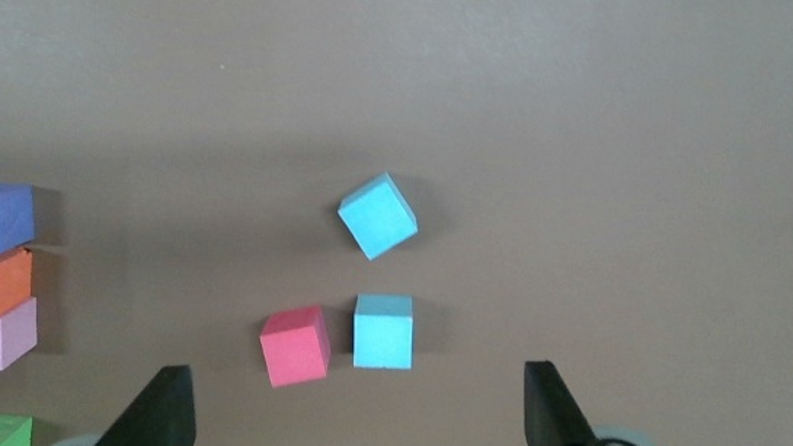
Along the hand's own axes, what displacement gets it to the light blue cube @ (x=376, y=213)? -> Left by 0.3 inches, down by 1.4 inches and forward by 16.0 inches
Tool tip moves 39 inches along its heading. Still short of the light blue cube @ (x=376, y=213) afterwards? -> No
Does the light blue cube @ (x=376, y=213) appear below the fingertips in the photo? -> No
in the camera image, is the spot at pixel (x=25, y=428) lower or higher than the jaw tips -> Lower
